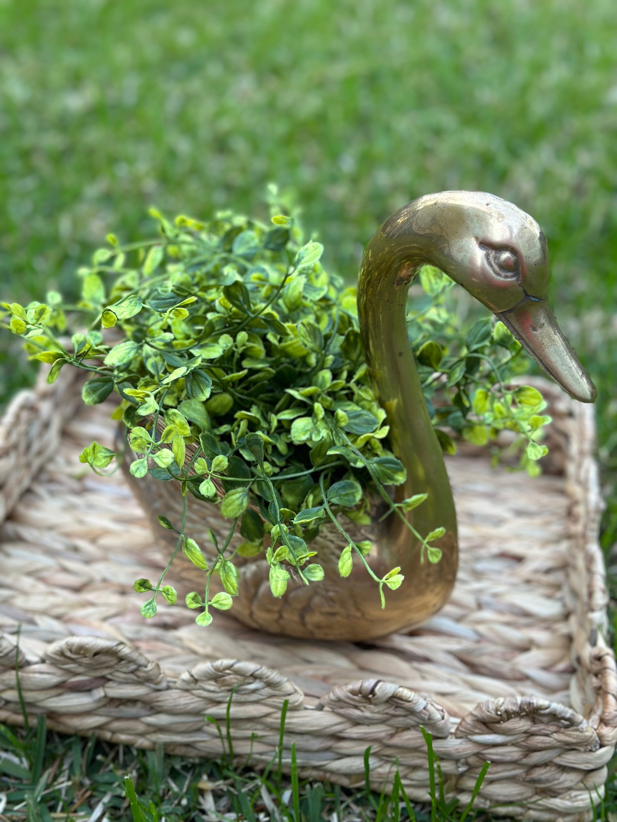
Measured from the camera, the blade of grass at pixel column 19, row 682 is 65.8 cm away.
